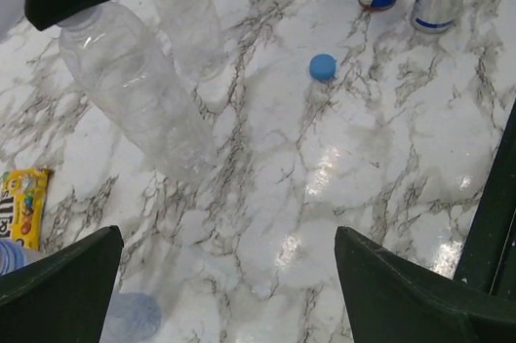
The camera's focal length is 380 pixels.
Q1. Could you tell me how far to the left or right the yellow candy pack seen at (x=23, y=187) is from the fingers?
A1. left: 25.2 cm

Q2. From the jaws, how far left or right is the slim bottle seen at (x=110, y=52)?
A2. left: 7.9 cm

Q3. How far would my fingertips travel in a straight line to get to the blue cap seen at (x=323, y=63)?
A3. 38.0 cm

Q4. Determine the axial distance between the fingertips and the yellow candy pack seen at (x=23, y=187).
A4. 20.6 cm

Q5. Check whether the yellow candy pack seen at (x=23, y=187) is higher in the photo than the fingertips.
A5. yes

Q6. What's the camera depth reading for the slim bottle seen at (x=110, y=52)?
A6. 24.6 cm

